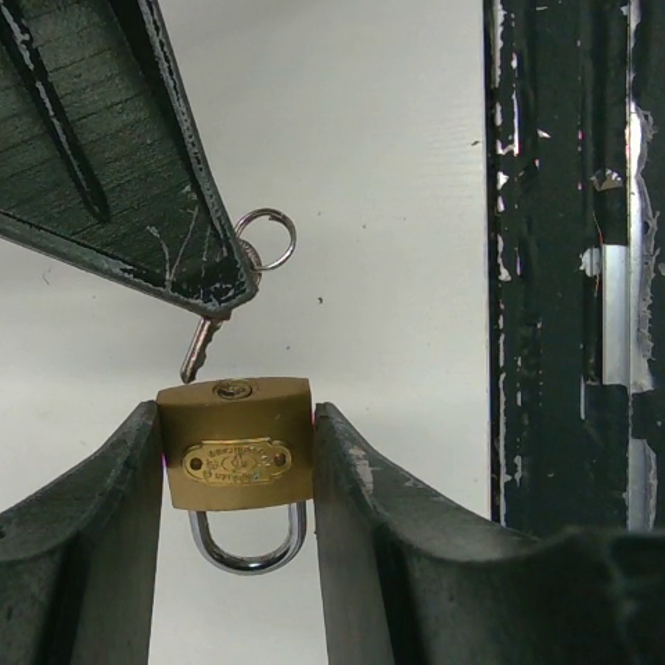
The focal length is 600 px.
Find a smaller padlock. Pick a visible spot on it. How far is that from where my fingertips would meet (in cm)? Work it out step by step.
Where the fingertips would meet: pixel (239, 409), depth ≈ 14.9 cm
Smaller padlock: pixel (236, 421), depth ≈ 13.7 cm
Ahead = object depth − fingertip depth = 13.7 − 14.9 = -1.2 cm
Right of the fingertips ≈ -0.1 cm
Down from the fingertips ≈ 0.2 cm
Straight-line distance = √(ahead² + right² + down²) = √((-1.2)² + (-0.1)² + 0.2²) = 1.2 cm
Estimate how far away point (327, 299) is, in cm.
35.7
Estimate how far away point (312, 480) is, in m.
0.143
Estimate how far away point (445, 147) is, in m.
0.323
